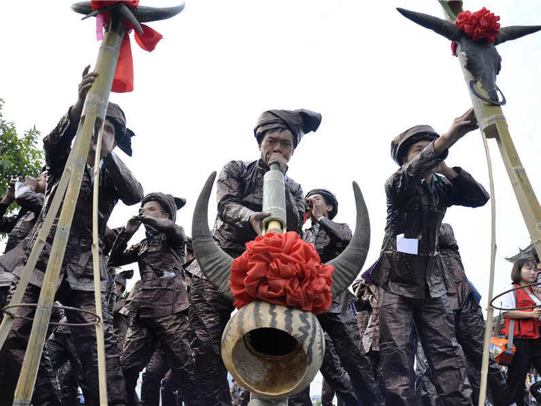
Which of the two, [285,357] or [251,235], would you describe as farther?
[251,235]

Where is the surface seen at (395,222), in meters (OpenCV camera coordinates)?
(1.23, 0.19, 4.36)

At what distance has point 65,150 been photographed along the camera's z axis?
3.57 meters

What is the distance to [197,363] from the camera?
3.59 meters

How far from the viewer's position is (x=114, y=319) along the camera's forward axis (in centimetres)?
763

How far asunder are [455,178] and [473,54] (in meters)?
1.67

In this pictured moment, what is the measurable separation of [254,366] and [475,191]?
2964 millimetres

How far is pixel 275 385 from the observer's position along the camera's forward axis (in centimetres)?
223

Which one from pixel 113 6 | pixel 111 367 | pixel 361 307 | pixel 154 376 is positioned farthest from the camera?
pixel 361 307

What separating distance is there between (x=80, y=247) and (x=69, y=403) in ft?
10.5

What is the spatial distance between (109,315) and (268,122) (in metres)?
2.46

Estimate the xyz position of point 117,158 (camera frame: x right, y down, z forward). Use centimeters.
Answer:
(-134, -39, 391)

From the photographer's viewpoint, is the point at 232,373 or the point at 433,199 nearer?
the point at 232,373

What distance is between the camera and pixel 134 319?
17.4ft

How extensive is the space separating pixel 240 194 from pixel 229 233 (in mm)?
392

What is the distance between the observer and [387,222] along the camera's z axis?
4.48m

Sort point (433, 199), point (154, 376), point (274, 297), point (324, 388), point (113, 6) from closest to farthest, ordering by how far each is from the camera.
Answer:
point (274, 297) → point (113, 6) → point (433, 199) → point (154, 376) → point (324, 388)

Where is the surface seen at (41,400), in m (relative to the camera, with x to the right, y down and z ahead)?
(-1.94, 1.67, 3.79)

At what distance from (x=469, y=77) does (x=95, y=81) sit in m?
2.22

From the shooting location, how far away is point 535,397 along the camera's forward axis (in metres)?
4.92

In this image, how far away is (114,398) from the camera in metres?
3.57

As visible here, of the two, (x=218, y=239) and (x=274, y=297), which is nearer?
(x=274, y=297)

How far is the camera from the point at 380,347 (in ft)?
13.5
